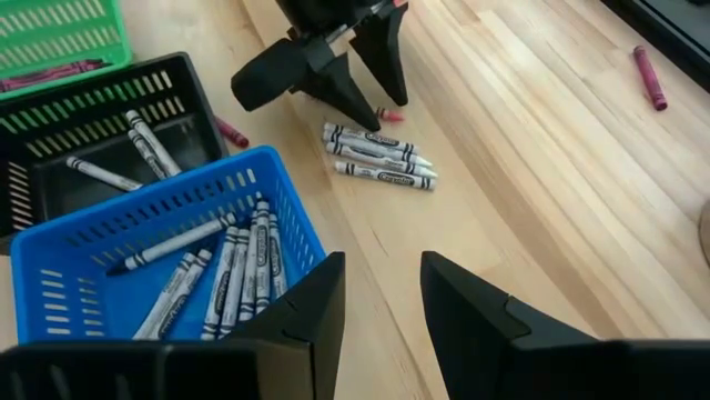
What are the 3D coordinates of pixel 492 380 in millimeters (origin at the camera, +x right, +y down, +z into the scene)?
(25, 32, 65)

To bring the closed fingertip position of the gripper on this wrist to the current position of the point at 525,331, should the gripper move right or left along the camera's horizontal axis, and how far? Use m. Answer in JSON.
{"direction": "right", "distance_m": 0.019}

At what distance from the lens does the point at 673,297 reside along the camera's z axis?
25.5 cm

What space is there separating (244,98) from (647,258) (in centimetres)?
31.9

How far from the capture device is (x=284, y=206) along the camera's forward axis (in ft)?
0.763

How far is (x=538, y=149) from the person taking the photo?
0.313 meters

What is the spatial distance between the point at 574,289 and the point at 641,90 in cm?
23.7

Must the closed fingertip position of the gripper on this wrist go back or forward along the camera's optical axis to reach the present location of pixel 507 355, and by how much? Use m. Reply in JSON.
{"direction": "back", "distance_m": 0.050}

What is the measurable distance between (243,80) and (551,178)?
25.4 centimetres

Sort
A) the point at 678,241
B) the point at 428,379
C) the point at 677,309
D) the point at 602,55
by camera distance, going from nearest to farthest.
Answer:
the point at 428,379, the point at 677,309, the point at 678,241, the point at 602,55

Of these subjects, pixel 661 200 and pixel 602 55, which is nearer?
pixel 661 200

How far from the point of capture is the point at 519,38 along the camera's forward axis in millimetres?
380

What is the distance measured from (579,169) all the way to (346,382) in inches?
10.05

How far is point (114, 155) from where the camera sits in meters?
0.284

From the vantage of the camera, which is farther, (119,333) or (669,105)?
(669,105)

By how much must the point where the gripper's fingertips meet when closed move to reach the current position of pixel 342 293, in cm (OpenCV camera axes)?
(-1.3, 0.4, -2.2)

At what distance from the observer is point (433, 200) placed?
0.283 m

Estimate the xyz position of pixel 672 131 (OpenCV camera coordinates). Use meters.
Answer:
(0.296, -0.065, 0.331)

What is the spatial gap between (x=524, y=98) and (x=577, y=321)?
20.5 cm

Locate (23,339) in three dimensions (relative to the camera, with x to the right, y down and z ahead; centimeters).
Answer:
(-15.8, 6.6, 17.1)

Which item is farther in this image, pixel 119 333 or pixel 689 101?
pixel 689 101

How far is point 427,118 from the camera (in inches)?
12.71

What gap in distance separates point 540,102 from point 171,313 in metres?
0.354

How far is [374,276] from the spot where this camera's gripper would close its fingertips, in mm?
147

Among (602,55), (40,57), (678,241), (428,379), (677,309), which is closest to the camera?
(428,379)

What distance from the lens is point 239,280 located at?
23.6 centimetres

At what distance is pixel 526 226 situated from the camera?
10.89 inches
